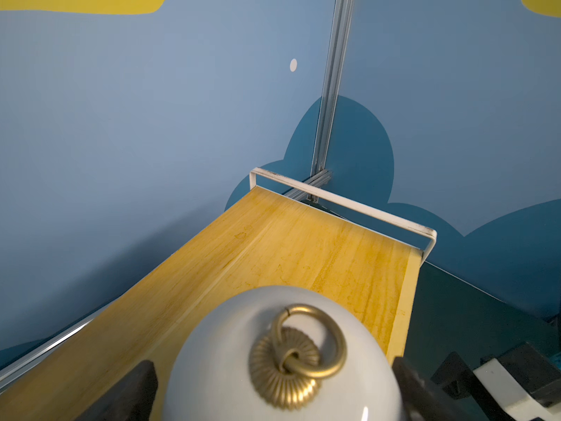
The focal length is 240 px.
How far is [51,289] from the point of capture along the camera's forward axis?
14.43 inches

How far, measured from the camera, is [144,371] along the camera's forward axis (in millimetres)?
79

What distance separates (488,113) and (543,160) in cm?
14.3

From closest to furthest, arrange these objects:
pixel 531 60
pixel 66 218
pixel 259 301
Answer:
1. pixel 259 301
2. pixel 66 218
3. pixel 531 60

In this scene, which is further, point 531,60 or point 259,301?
point 531,60

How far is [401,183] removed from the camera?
0.717 meters

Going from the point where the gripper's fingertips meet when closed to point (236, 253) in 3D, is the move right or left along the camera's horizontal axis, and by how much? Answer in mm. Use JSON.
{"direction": "left", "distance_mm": 39}

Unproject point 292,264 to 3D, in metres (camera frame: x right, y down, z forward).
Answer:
(0.011, 0.047, 0.216)

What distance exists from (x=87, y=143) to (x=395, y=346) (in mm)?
439

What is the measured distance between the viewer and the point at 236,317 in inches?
3.28

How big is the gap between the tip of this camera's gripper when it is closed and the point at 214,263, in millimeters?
133

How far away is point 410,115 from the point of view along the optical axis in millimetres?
639

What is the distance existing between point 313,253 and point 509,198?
621mm

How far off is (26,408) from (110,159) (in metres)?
0.325

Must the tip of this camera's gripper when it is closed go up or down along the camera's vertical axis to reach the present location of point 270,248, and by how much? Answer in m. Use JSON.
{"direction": "up", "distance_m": 0.021}

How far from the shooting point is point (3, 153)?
27.4cm

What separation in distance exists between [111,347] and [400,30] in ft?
2.493

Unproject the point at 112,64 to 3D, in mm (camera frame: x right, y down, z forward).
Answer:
(-231, -186, 328)

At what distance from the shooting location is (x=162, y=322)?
167mm

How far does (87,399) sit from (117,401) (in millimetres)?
105

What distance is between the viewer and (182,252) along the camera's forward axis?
8.66 inches

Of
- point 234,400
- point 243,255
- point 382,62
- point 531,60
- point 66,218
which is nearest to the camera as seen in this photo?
point 234,400

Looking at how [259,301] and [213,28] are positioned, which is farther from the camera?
[213,28]

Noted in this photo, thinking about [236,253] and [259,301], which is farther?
[236,253]

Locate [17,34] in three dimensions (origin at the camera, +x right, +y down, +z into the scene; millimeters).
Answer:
(-283, -176, 256)

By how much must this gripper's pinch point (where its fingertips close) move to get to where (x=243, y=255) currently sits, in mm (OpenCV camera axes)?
(-32, -16, 128)

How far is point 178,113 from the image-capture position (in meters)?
0.423
